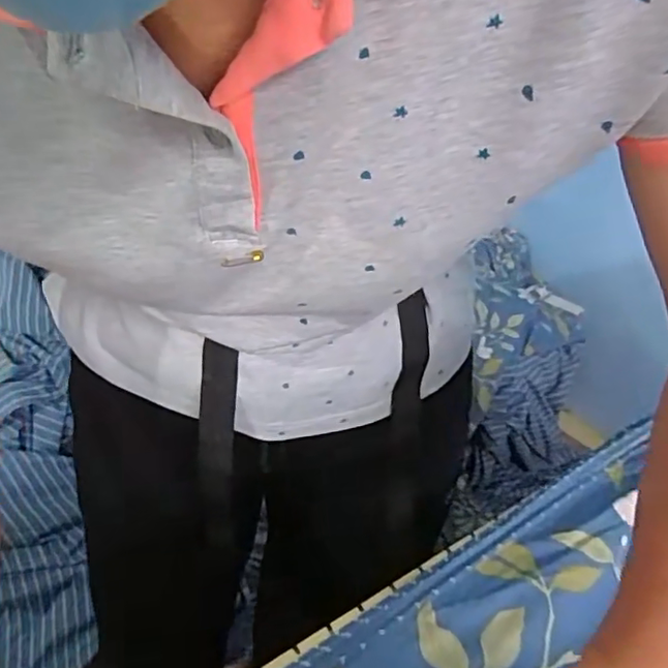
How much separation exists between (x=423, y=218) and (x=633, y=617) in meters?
0.16

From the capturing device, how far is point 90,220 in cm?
24.1

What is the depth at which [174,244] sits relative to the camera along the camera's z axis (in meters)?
0.24

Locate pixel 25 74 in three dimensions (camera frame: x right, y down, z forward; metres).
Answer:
(-0.113, -0.095, 0.199)

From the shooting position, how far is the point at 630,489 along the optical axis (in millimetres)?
479

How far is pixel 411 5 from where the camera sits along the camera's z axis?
7.78 inches

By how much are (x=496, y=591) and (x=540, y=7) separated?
1.129 feet

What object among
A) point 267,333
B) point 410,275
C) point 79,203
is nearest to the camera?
point 79,203

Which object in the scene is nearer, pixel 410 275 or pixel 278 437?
pixel 410 275

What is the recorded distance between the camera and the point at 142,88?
17.9 centimetres

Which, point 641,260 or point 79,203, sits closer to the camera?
point 79,203

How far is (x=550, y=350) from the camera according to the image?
1390 mm

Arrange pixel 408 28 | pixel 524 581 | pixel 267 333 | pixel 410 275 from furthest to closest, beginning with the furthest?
pixel 524 581 > pixel 267 333 > pixel 410 275 > pixel 408 28

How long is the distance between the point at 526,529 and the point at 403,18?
1.208 ft

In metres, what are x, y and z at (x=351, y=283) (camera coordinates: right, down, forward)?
(0.007, -0.025, 0.283)

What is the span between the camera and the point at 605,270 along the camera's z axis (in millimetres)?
1829

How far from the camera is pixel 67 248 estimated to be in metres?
0.25

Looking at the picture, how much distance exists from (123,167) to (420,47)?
120 millimetres

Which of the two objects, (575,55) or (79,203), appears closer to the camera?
(575,55)

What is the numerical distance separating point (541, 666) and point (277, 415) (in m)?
0.21

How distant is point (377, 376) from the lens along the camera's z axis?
425 mm

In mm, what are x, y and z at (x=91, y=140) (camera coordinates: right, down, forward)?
(-93, -75, 215)

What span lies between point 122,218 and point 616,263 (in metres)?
1.82
